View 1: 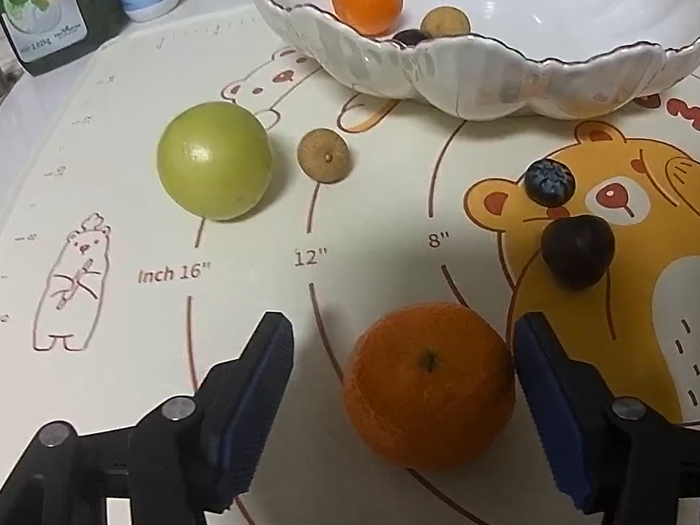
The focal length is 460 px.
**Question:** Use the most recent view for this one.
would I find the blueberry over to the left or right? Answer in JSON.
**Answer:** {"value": "right"}

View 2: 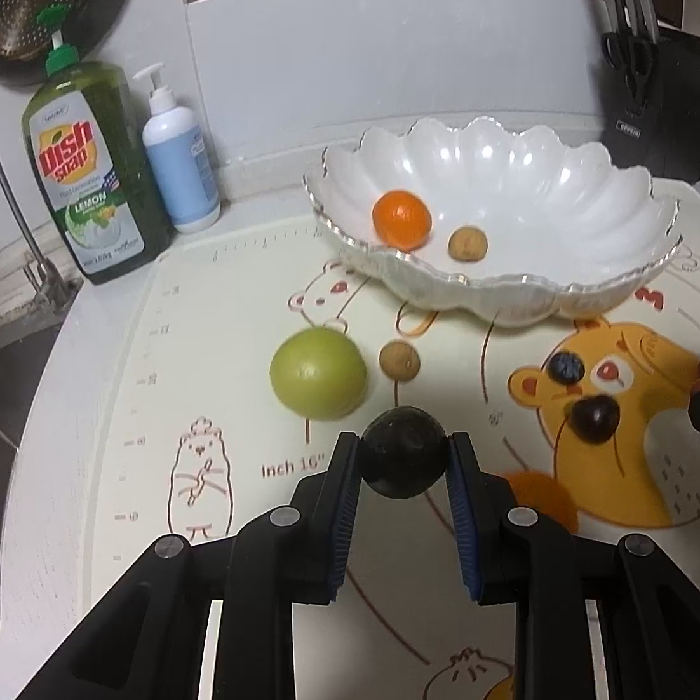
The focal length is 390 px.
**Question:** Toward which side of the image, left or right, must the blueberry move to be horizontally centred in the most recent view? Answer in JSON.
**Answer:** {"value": "left"}

